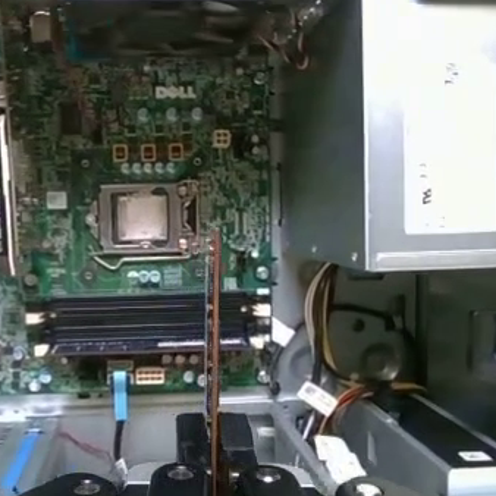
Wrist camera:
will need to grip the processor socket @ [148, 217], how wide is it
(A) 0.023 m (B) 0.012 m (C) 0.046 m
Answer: C
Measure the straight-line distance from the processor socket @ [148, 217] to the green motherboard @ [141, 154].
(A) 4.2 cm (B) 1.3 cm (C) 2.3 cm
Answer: A
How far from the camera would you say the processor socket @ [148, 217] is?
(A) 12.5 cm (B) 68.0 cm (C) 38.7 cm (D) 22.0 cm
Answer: C
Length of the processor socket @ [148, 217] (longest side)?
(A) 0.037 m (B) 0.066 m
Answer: B
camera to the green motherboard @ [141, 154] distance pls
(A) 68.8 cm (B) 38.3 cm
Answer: B
